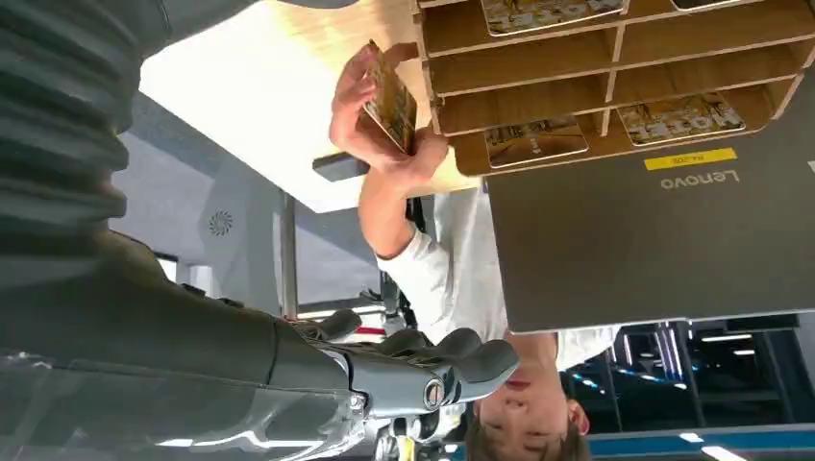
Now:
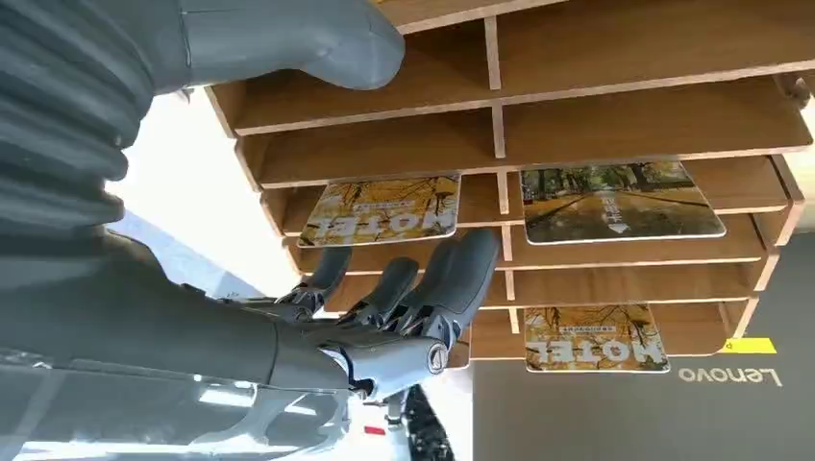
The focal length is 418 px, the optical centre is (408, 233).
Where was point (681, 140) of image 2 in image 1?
out of view
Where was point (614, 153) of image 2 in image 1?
out of view
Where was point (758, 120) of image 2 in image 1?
out of view
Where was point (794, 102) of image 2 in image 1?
out of view
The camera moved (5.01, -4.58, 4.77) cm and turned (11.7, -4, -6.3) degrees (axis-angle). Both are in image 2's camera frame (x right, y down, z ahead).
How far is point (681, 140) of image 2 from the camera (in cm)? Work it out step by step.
Same point in image 1: out of view, so can't triangulate
Depth by eye ≈ 14.2 cm
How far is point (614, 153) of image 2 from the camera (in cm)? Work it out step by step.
Same point in image 1: out of view, so can't triangulate
Depth by eye ≈ 14.5 cm
